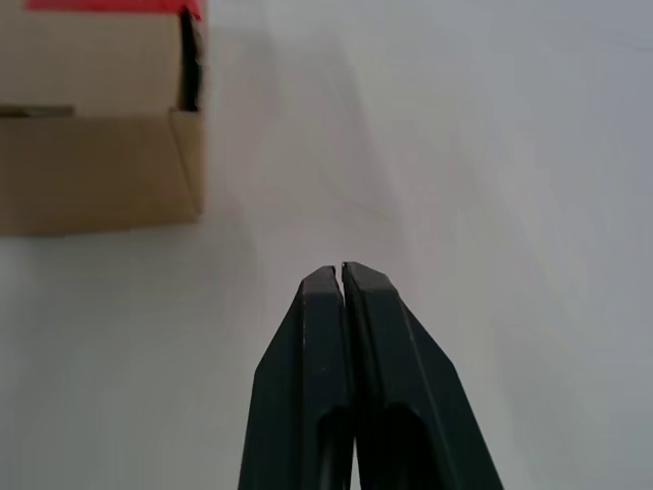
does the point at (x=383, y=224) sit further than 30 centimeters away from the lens No.
